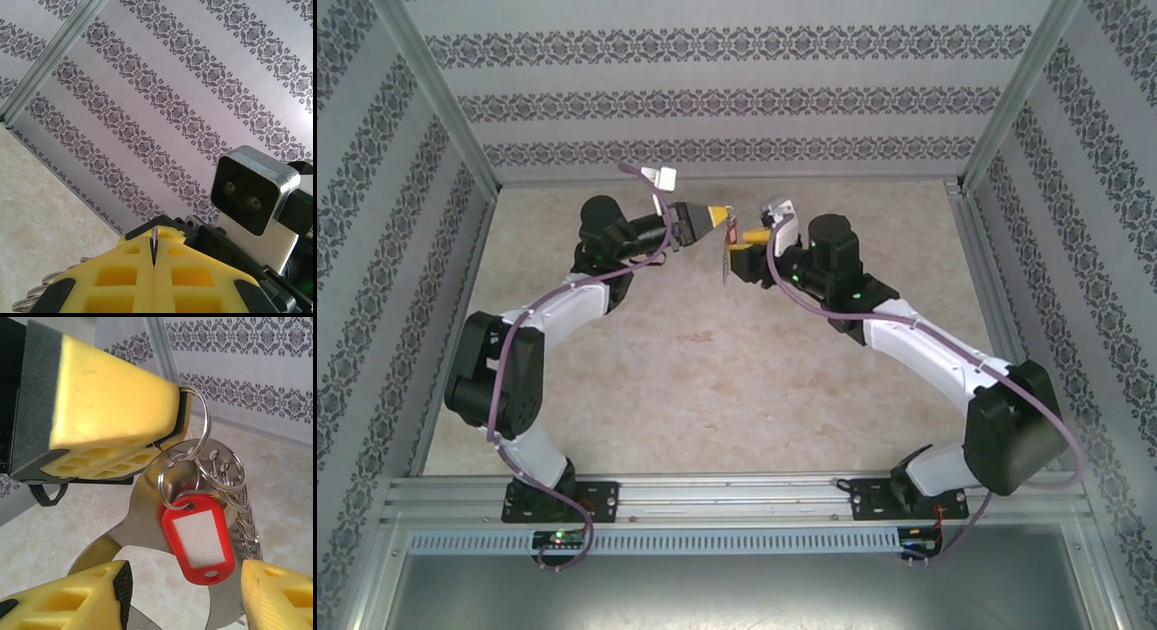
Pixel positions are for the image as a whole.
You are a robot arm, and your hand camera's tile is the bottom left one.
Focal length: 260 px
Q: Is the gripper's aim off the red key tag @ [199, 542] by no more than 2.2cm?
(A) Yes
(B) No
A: A
